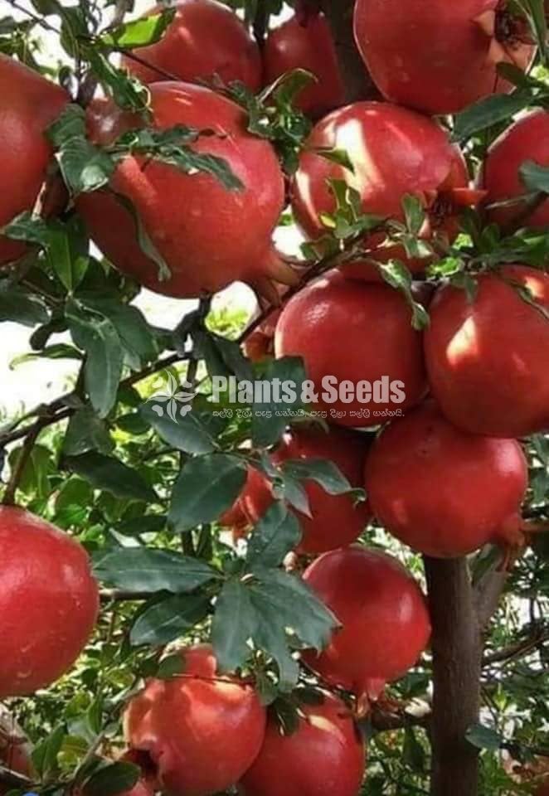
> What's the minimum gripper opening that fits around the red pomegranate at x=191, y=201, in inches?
3.6 in
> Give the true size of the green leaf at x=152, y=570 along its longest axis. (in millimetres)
59 mm
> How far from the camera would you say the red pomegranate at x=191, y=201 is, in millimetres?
810 mm
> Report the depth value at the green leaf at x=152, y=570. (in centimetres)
83.0 cm
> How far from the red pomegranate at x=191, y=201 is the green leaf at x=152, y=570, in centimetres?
17.2 cm
